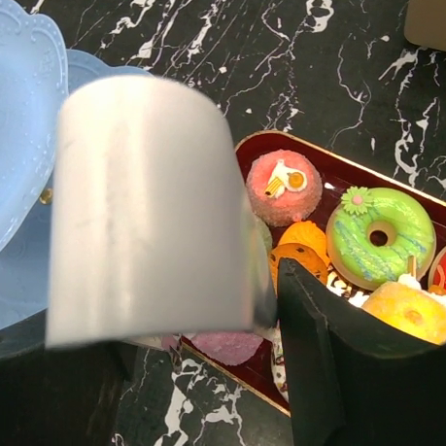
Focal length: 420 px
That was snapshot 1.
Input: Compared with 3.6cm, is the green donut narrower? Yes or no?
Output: No.
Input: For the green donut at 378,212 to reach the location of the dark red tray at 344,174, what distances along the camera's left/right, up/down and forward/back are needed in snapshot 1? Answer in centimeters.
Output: Left 1.3cm, up 2.8cm, forward 3.4cm.
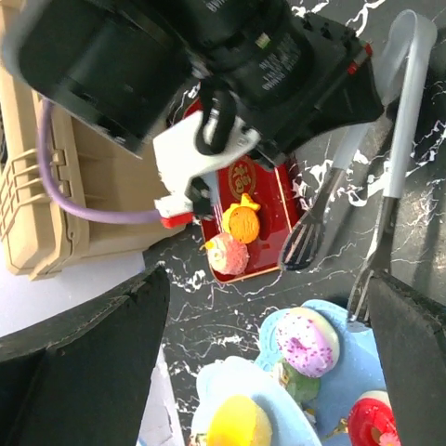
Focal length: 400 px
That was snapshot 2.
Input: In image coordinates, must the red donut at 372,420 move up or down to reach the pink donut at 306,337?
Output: Up.
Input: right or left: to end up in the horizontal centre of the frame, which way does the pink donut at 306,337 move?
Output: Left.
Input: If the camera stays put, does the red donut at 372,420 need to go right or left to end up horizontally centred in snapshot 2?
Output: Left.
